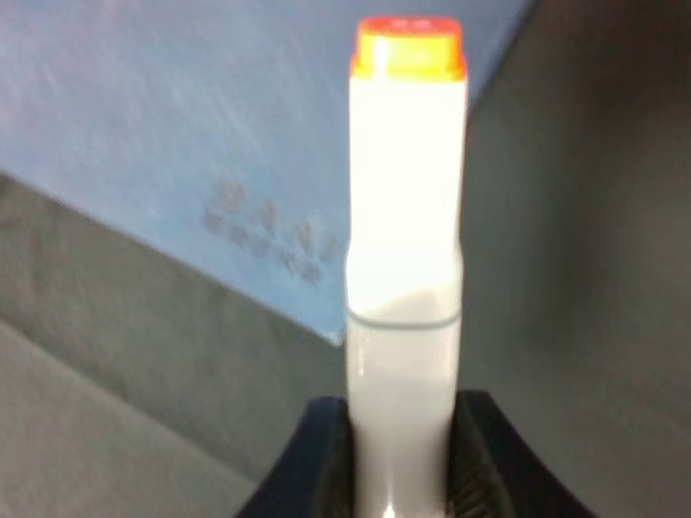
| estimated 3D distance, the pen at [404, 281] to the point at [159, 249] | 150 mm |
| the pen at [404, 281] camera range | 95 mm |
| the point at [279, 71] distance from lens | 201 mm |
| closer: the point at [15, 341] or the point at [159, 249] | the point at [159, 249] |
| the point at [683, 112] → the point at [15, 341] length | 238 mm |
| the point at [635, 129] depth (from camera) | 209 mm |
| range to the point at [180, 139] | 213 mm |
